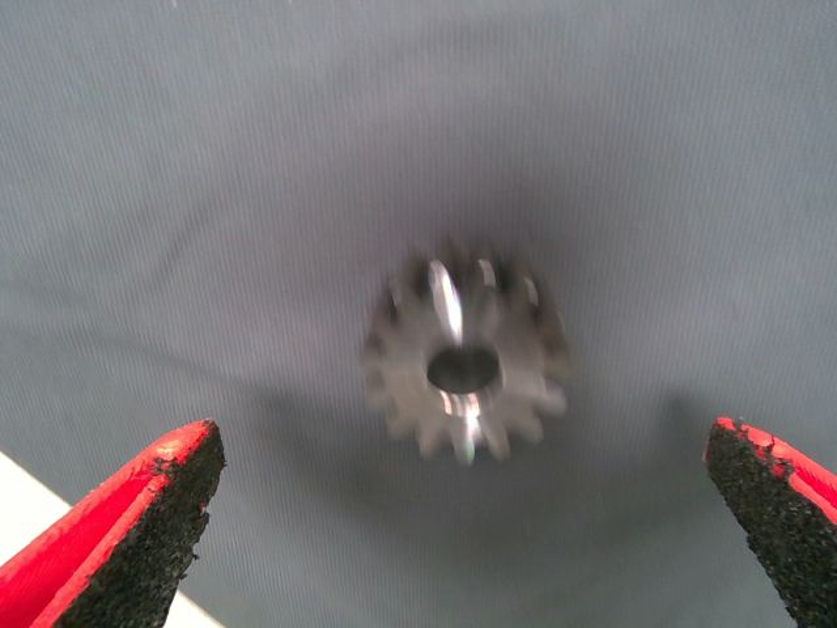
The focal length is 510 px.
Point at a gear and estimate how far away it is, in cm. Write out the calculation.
Location: (466, 356)
Opposite edges: (458, 458), (475, 252)
Apparent span = sqrt((475 - 458)**2 + (458 - 252)**2) = 207 px
True span ~ 4.5 cm
Distance from the camera = focal length * true span / apparent span = 510 * 4.5 / 207 = 11.1 cm
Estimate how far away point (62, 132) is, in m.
0.108
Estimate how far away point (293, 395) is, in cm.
13.3
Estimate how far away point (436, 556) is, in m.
0.155
